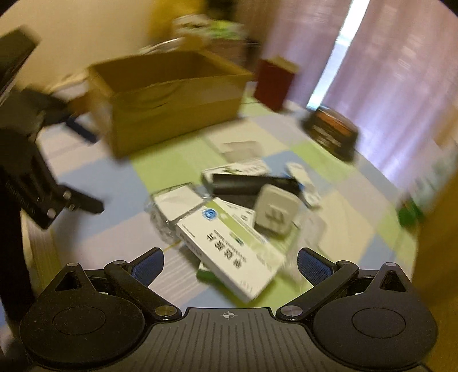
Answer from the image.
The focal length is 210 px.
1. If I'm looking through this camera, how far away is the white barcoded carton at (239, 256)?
9.1 inches.
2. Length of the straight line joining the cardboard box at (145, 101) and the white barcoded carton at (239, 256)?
11.0 inches.
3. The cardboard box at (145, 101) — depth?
12.1 inches.
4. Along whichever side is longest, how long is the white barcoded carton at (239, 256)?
4.7 inches.
